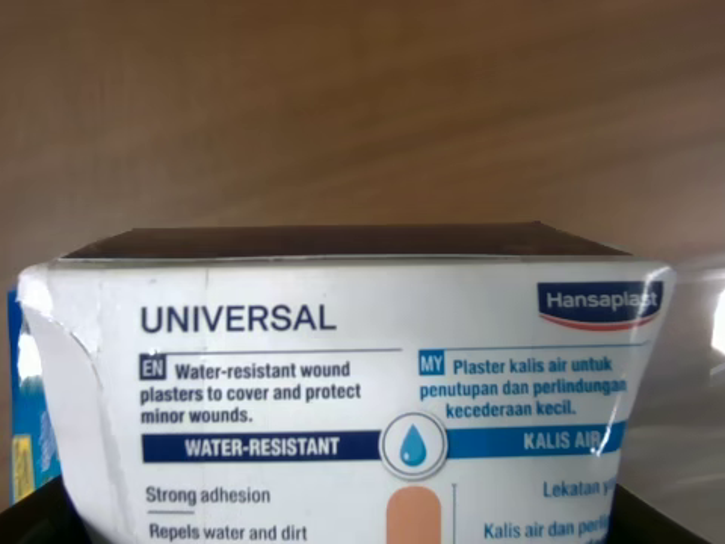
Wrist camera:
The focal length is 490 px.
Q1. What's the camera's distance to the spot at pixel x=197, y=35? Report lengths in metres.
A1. As far as I can tell, the spot at pixel x=197, y=35 is 0.290 m from the camera.

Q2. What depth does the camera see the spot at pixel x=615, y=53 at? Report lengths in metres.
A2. The spot at pixel x=615, y=53 appears at a camera distance of 0.293 m.

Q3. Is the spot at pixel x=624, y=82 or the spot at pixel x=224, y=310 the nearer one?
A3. Comparing how far the spot at pixel x=624, y=82 and the spot at pixel x=224, y=310 are from the camera, the nearer is the spot at pixel x=224, y=310.

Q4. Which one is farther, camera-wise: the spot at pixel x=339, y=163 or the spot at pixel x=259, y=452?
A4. Between the spot at pixel x=259, y=452 and the spot at pixel x=339, y=163, the one that lies farther from the camera is the spot at pixel x=339, y=163.

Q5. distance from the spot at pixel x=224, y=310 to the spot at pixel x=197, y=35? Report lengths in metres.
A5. The 3D distance between the spot at pixel x=224, y=310 and the spot at pixel x=197, y=35 comes to 0.288 m.

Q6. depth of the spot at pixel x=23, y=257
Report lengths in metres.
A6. The camera is separated from the spot at pixel x=23, y=257 by 0.274 m.

